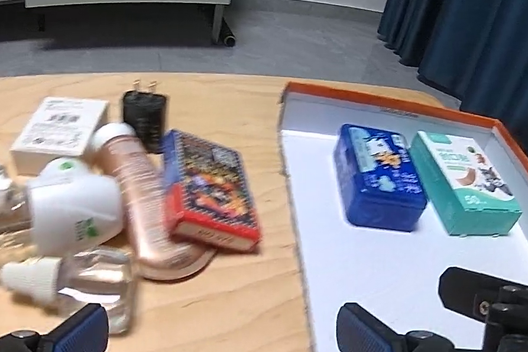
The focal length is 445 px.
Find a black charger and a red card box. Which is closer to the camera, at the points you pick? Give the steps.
Black charger: at (143, 116), depth ≈ 32.2 cm
Red card box: at (214, 193), depth ≈ 27.6 cm
Compare the depths: 27.6 < 32.2
Closer: red card box
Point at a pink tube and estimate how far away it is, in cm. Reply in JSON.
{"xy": [145, 208], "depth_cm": 27.2}
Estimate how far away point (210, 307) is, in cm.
25.2
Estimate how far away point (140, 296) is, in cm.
25.1
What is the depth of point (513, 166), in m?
0.352
